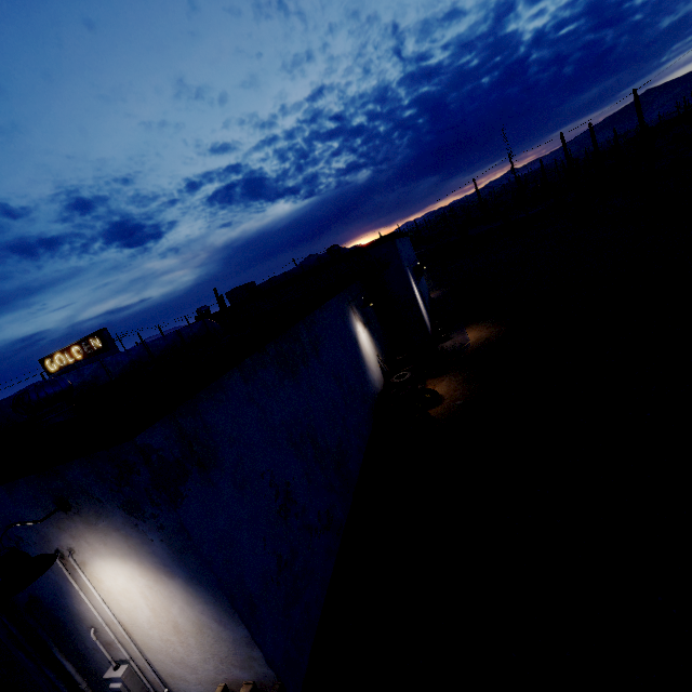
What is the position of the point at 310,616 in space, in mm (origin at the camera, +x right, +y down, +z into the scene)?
(-416, 3208, 4098)

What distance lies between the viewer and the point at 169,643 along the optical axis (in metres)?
3.60

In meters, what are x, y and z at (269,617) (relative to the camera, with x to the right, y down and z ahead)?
(-0.78, 2.77, 3.52)

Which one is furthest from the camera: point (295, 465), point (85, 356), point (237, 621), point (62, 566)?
point (85, 356)

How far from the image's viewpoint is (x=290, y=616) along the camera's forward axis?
12.4 ft

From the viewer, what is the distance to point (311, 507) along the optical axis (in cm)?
489

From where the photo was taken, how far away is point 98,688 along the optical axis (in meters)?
4.20

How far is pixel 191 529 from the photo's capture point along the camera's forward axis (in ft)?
10.0

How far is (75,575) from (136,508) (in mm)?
1432

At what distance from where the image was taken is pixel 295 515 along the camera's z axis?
4.49m

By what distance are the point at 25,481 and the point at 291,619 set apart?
3.02 metres

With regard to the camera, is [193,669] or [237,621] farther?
[193,669]

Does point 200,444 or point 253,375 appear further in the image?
point 253,375

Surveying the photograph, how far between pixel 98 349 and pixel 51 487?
19.6 metres

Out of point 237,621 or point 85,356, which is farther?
point 85,356

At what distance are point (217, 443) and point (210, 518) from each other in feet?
2.35

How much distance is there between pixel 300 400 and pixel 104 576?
3068 mm

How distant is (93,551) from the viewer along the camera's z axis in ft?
11.1

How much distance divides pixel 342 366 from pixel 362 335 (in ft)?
8.94

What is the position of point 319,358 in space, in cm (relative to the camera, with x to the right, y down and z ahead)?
(-53, 25, 690)

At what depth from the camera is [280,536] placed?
4.08 m

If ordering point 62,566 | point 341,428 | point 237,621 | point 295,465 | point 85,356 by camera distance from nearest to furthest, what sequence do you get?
point 237,621 → point 62,566 → point 295,465 → point 341,428 → point 85,356

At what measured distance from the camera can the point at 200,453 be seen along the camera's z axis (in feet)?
11.2
